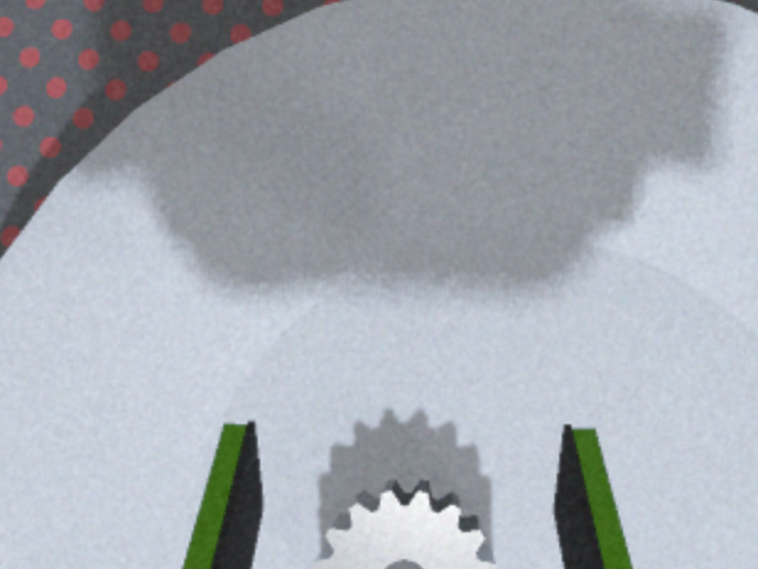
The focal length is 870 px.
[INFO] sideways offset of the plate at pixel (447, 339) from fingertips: right: 0.008 metres
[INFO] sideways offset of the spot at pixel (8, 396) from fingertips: left: 0.076 metres
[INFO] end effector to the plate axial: 0.045 metres
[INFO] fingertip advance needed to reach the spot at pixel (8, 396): 0.031 metres
